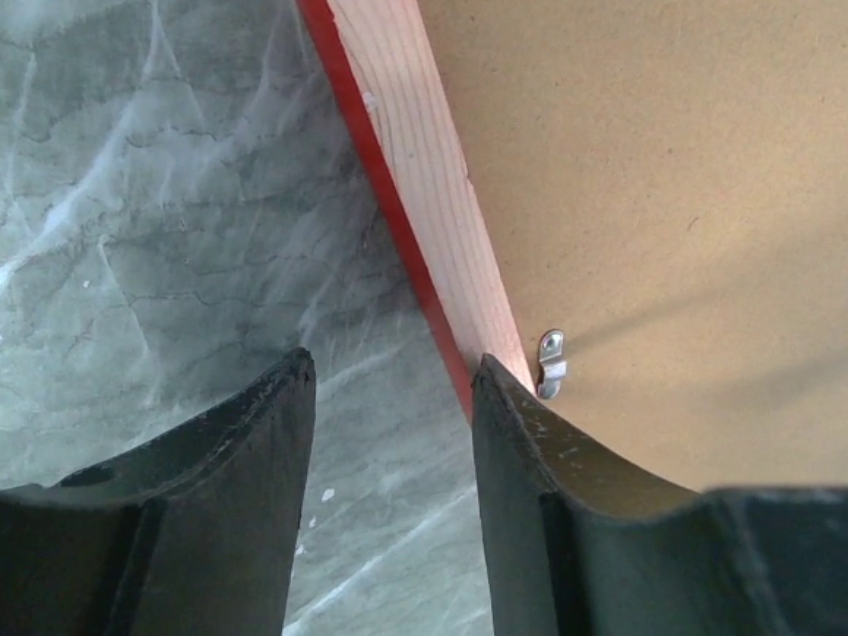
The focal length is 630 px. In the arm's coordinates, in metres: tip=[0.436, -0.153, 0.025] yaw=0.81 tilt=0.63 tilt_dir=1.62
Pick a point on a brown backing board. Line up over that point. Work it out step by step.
Brown backing board: at (746, 103)
Going straight down, the gripper lands at: (373, 339)
Gap right in the picture: about 0.099 m
Gap up in the picture: about 0.054 m
Picture right, in the arm's axes = (cos(yaw), sin(yaw)) = (cos(0.81), sin(0.81)) = (0.689, 0.724)
Picture up, in the arm's axes = (-sin(yaw), cos(yaw)) = (-0.724, 0.689)
Move = gap right * picture right + gap up * picture up = 0.099 * (0.689, 0.724) + 0.054 * (-0.724, 0.689) = (0.029, 0.109) m
Goal = tip + move = (0.436, -0.153) + (0.029, 0.109) = (0.465, -0.044) m
Length of the move = sqrt(0.029^2 + 0.109^2) = 0.113 m
Lined up before the move (within 0.02 m)? 0.113 >= 0.02, so no
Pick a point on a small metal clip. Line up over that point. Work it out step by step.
Small metal clip: at (551, 364)
Going straight down, the gripper lands at: (373, 339)
Gap right in the picture: about 0.048 m
Gap up in the picture: about -0.015 m
Picture right, in the arm's axes = (cos(yaw), sin(yaw)) = (cos(0.81), sin(0.81)) = (0.689, 0.724)
Picture up, in the arm's axes = (-sin(yaw), cos(yaw)) = (-0.724, 0.689)
Move = gap right * picture right + gap up * picture up = 0.048 * (0.689, 0.724) + (-0.015) * (-0.724, 0.689) = (0.044, 0.024) m
Goal = tip + move = (0.436, -0.153) + (0.044, 0.024) = (0.480, -0.129) m
Length of the move = sqrt(0.044^2 + 0.024^2) = 0.050 m
Lined up before the move (within 0.02 m)? 0.050 >= 0.02, so no
